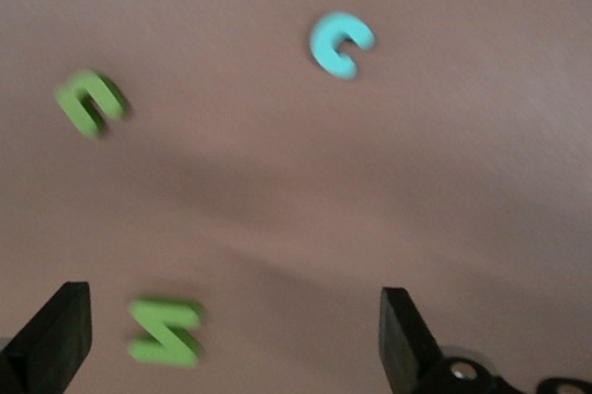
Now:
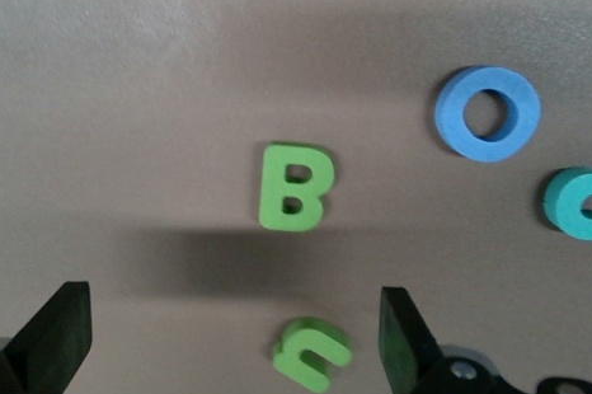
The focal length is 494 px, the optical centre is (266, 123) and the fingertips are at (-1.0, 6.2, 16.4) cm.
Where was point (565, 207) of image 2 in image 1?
[325, 45]
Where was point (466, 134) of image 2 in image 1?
out of view
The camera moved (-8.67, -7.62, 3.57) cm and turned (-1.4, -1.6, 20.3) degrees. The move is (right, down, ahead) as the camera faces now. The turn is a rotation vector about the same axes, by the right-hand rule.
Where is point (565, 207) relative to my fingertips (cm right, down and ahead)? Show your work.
In image 1: (325, 45)
Lens distortion: small
Corrected for the turn = (325, 45) rotated by (1.4, 1.6, -20.3) degrees = (306, 14)
Shift in x = 306 - 565 = -259 px
Pixels from centre = 306 - 266 = 40 px
Depth = (focal length * move right - pixels from centre * move ahead) / shift = (494 * (-8.67) - 40 * 3.57) / (-259) = (-4282.98 - 142.8) / (-259) = -4425.78 / (-259) = 17.1 cm
Right of the camera ≈ 10.5 cm
Down from the camera ≈ 3.0 cm
From the fingertips = (right, down, depth) - fingertips = (10.5, 3.0, 17.1) - (-1.0, 6.2, 16.4) = (11.5, -3.2, 0.7) cm
Is that point where the fingertips would close? no
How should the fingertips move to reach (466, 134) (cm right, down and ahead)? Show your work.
In image 1: out of view, so can't triangulate
Depth ≈ 16.7 cm
Right of the camera = (x - centre x) * depth / focal length = (466 - 266) * 16.7 / 494 = 6.8 cm
Down from the camera = (y - centre y) * depth / focal length = (134 - 123) * 16.7 / 494 = 0.4 cm
From the fingertips = (right, down, depth) - fingertips = (6.8, 0.4, 16.7) - (-1.0, 6.2, 16.4) = (7.8, -5.8, 0.3) cm
Is that point where the fingertips would close? no
